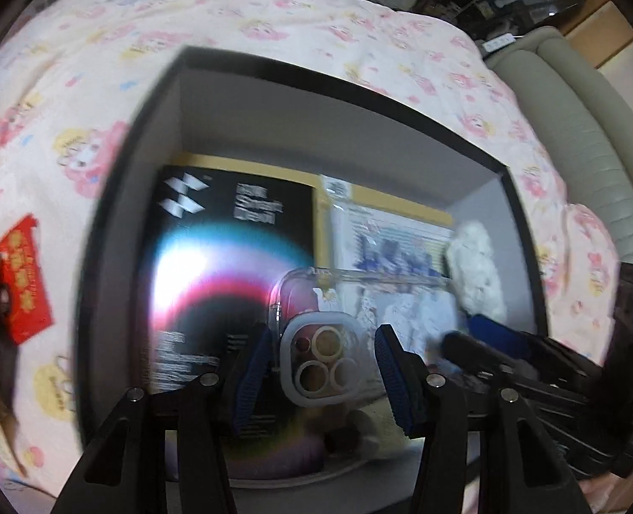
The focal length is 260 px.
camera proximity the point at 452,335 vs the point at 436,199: point at 452,335
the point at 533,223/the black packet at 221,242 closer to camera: black packet at 221,242
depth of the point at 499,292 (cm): 18.1
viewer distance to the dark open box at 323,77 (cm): 13.0
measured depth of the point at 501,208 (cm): 21.0
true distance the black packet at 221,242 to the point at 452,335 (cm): 14.2
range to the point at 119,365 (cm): 8.3
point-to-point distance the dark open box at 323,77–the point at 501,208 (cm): 20.6
